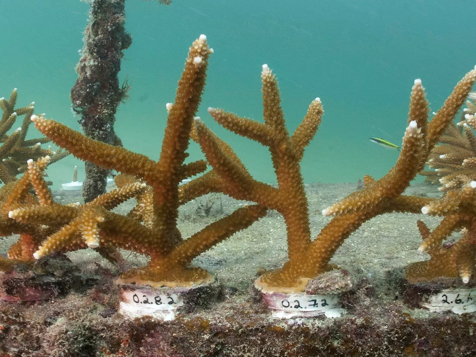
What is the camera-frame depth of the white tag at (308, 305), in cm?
29.7
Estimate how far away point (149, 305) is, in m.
0.304
